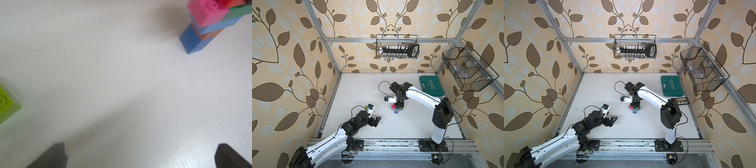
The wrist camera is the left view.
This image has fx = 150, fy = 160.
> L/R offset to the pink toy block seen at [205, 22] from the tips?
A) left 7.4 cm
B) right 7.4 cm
B) right 7.4 cm
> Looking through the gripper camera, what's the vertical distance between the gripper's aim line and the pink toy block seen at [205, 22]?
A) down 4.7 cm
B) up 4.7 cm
B) up 4.7 cm
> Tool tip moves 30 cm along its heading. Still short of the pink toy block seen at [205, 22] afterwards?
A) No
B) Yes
A) No
